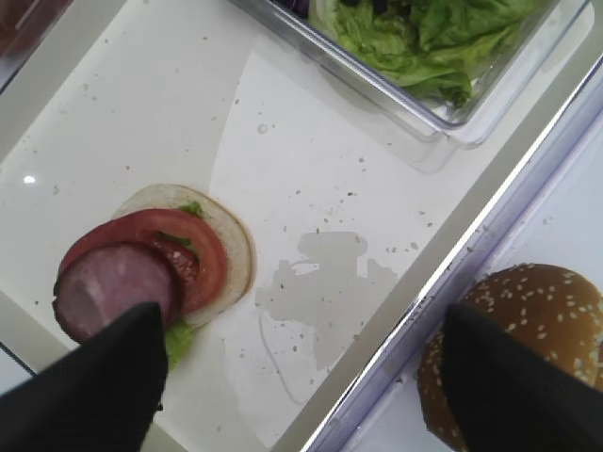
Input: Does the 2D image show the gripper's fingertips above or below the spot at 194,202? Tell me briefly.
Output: In the 2D image, the gripper's fingertips are below the spot at 194,202.
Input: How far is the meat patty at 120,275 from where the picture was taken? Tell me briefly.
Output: 229 millimetres, roughly.
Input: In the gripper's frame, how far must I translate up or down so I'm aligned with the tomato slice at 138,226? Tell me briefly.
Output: Move 22 millimetres down.
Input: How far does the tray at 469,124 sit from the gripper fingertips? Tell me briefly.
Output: Estimated at 139 millimetres.
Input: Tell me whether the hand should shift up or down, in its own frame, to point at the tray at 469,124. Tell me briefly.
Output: You'd move up.
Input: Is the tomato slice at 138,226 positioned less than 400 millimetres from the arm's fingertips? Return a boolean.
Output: true
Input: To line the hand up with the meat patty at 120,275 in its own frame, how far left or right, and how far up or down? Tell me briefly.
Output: It's 90 millimetres left and 39 millimetres down.
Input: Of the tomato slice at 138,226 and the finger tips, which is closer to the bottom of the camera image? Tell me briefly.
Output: The finger tips are closer to the bottom edge than the tomato slice at 138,226.
